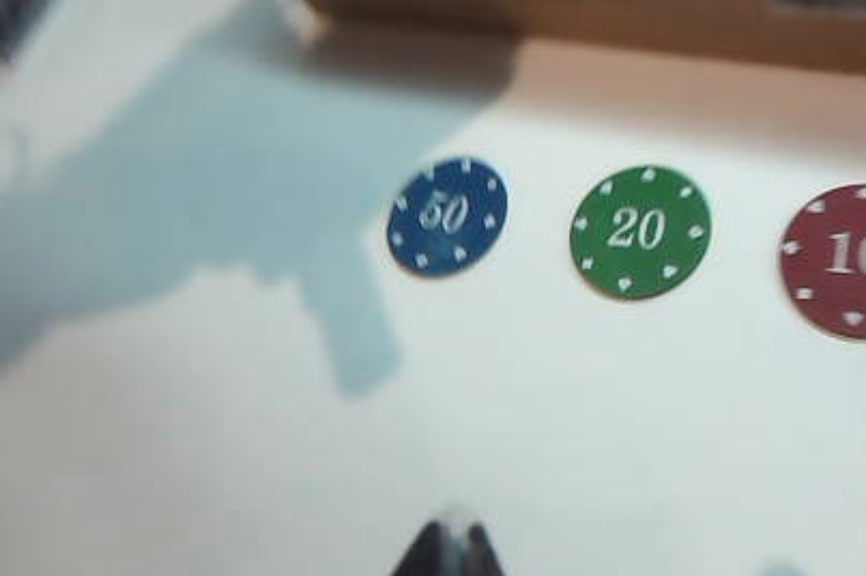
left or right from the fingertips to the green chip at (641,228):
right
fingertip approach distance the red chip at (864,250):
122 mm
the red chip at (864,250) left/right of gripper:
right
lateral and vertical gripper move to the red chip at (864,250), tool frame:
right: 81 mm, then down: 59 mm
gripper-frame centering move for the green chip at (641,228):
right: 31 mm, then down: 71 mm
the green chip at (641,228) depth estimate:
256 mm
